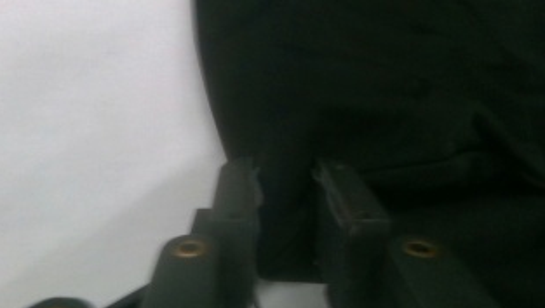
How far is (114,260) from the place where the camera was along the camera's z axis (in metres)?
0.098

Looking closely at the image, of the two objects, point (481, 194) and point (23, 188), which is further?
point (481, 194)

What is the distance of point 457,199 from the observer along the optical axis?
5.05 inches

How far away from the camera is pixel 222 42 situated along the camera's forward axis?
120 millimetres

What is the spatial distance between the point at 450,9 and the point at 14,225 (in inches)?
7.33

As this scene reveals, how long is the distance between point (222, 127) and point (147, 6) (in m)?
0.070

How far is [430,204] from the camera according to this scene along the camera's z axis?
12.4 centimetres

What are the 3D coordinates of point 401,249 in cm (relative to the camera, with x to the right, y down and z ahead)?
(2.3, 1.7, 6.8)

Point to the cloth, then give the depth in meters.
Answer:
(418,70), 0.153 meters

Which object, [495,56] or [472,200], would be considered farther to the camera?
[495,56]

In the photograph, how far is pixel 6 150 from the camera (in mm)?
104

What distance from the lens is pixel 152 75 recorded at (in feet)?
0.417

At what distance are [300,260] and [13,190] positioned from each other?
8.1 cm

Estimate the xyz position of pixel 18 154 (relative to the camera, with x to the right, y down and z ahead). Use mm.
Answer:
(-74, 0, 105)

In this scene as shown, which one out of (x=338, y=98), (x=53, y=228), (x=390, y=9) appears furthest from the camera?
(x=390, y=9)

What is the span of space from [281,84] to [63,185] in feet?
0.232

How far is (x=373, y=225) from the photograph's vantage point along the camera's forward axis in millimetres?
69

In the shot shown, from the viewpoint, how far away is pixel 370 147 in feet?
0.406
